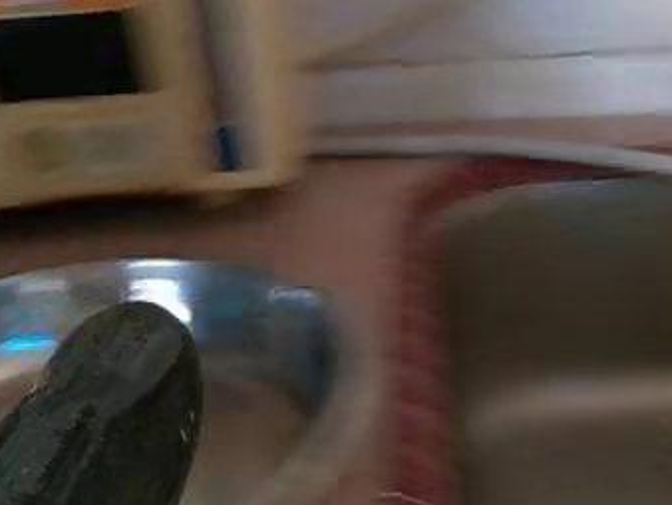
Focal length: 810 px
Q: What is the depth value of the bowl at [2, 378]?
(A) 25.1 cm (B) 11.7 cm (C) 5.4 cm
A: (A)
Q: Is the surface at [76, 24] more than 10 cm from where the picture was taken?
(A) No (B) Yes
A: (B)
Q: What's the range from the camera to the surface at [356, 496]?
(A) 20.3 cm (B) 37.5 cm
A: (A)
